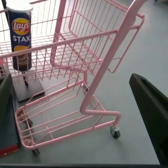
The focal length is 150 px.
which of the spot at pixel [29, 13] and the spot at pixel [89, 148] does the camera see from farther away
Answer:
The spot at pixel [89, 148]
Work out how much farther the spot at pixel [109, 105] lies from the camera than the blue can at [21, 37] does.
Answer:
Around 85.8 centimetres
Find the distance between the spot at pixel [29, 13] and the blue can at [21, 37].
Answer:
Around 7.0 centimetres
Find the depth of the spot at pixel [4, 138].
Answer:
Around 80.7 centimetres
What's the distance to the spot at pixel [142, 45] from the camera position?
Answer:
Around 186.1 centimetres
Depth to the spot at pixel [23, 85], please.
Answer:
Around 115.9 centimetres
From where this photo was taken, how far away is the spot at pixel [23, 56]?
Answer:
Around 45.5 centimetres
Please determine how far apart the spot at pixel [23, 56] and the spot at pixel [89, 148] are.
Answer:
Around 78.9 centimetres
